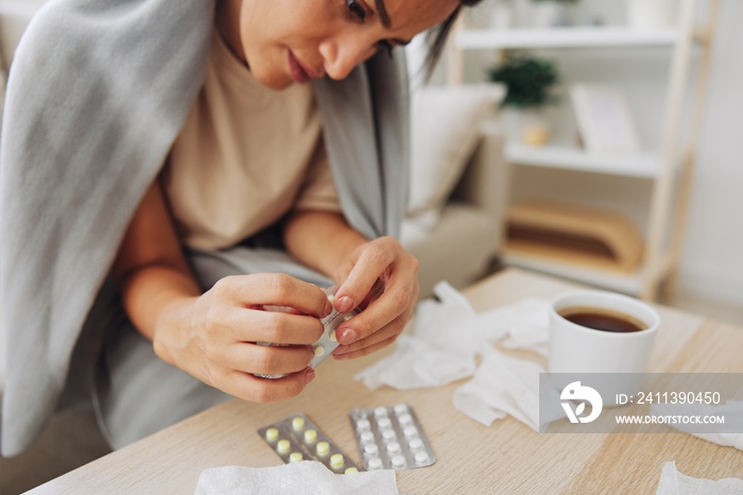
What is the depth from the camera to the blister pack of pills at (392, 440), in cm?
44.6
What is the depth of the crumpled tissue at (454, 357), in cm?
57.1
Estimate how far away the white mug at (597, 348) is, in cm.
48.3
